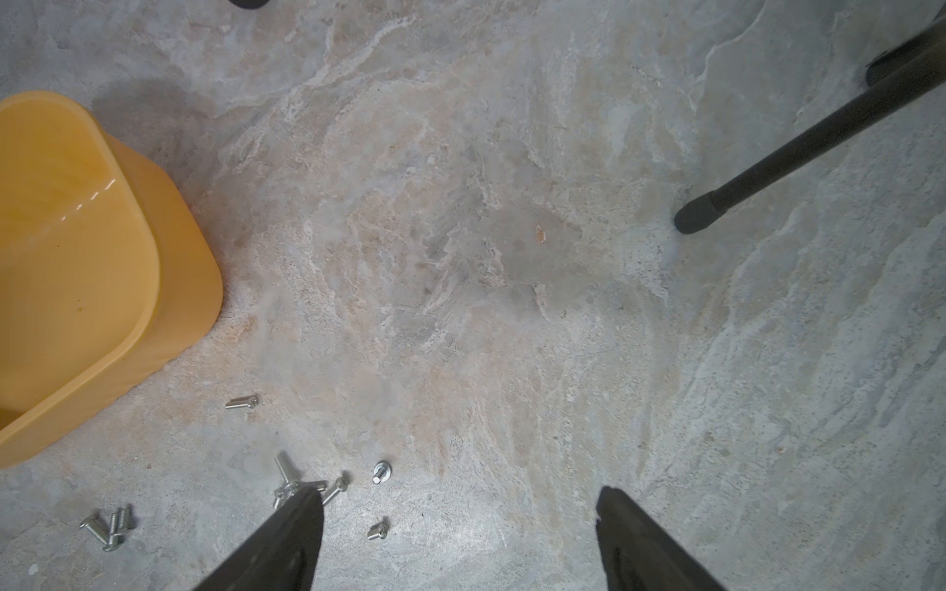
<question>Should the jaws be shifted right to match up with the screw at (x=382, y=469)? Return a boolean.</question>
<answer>false</answer>
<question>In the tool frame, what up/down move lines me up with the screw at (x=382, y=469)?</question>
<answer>down 11.0 cm</answer>
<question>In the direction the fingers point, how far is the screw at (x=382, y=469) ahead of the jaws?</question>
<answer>10.1 cm</answer>
